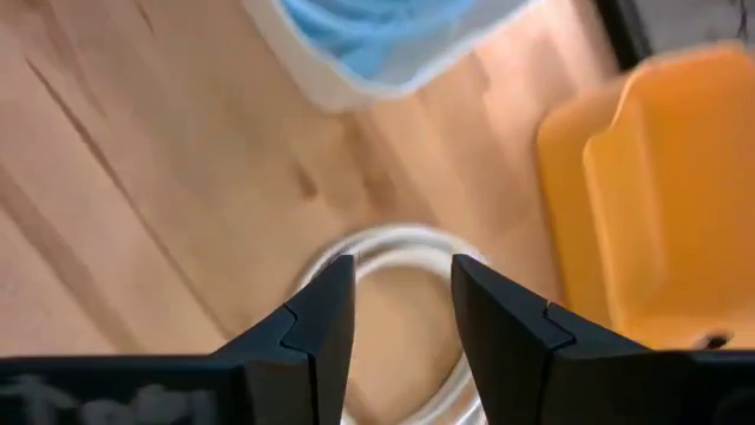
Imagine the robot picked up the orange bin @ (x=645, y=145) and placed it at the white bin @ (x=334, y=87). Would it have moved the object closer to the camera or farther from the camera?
closer
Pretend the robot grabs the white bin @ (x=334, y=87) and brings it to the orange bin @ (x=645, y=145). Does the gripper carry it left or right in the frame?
right
